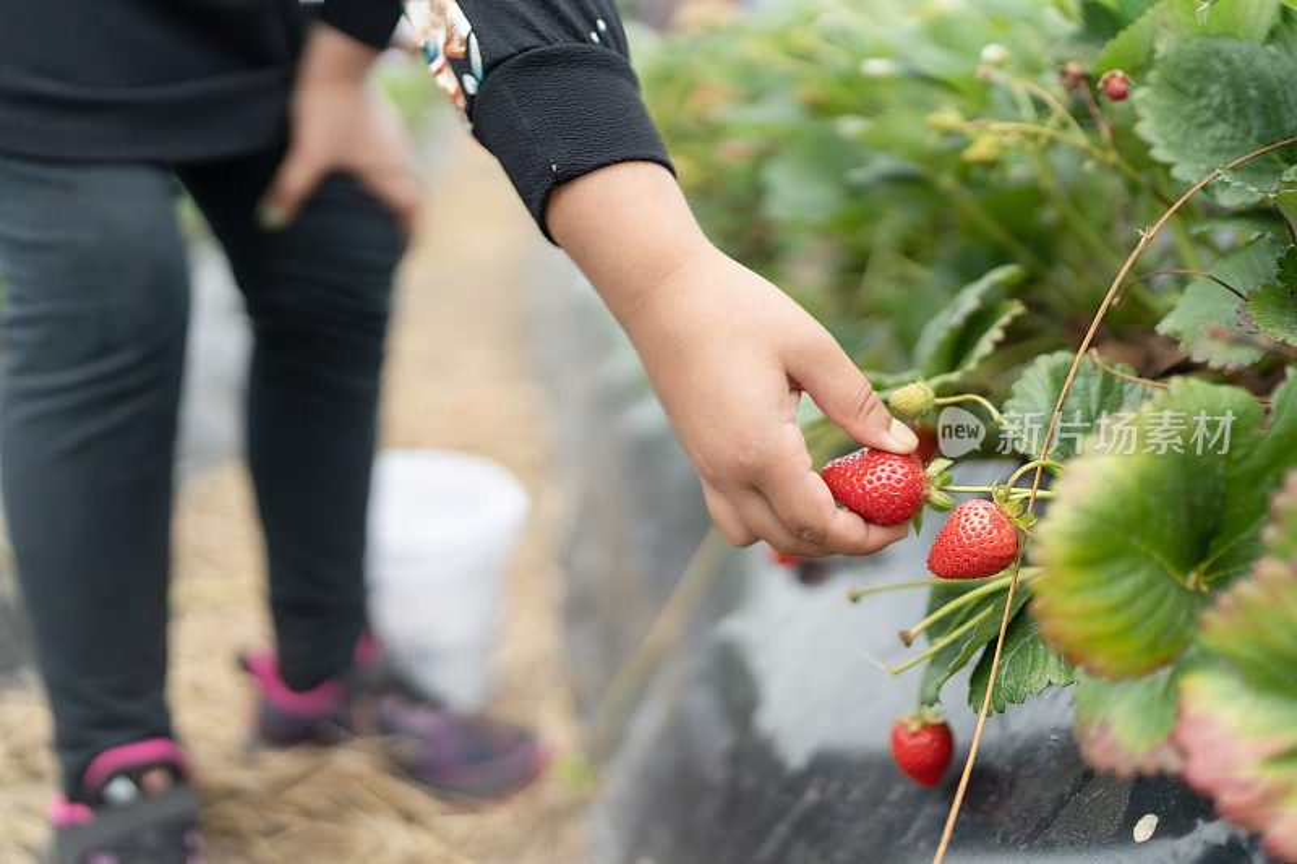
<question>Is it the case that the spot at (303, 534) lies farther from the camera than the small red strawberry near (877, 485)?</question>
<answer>yes</answer>
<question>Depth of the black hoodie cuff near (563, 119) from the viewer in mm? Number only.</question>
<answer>529</answer>
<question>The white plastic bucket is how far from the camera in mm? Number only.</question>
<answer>1021</answer>
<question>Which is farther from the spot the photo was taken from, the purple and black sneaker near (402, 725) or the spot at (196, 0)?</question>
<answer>purple and black sneaker near (402, 725)</answer>
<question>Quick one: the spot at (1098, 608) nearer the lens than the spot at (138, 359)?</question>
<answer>yes</answer>
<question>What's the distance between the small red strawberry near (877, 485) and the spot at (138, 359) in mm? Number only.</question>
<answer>363</answer>
